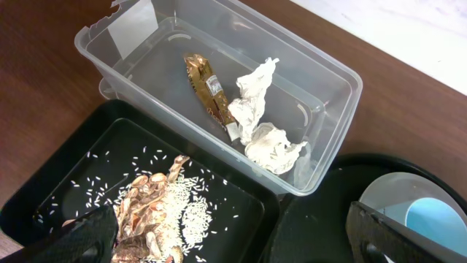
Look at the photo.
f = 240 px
Find: distance between gripper tips and the black tray located at (244, 208). Use a full sentence.
Answer:
Measured from the fingertips, the black tray located at (244, 208) is 241 millimetres away.
Tell me how far into the scene the tub located at (343, 80) sits, measured from the camera. Use a full sentence.
Answer:
The z-distance from the camera to the tub located at (343, 80) is 322 millimetres.
Should the end effector go left or right so it's aligned with the tub located at (343, 80)? Use a full sentence.
Answer:
To bring the tool in line with the tub located at (343, 80), nudge it right.
